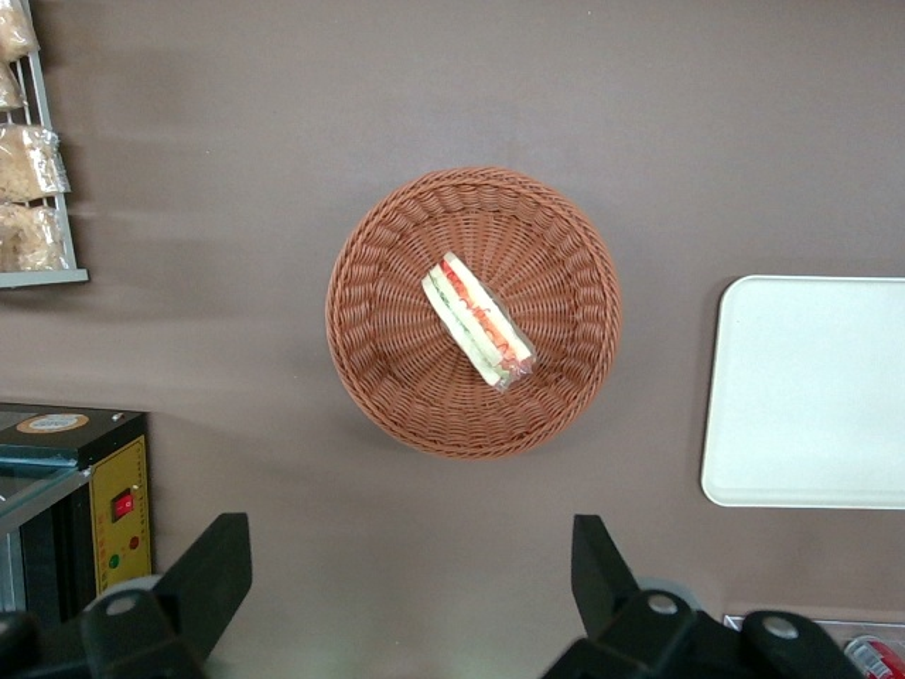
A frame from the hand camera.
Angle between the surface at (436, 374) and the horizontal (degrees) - 2°
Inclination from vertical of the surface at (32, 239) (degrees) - 73°
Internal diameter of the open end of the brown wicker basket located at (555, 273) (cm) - 27.5 centimeters
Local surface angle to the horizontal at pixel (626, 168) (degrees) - 0°
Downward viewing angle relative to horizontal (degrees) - 80°
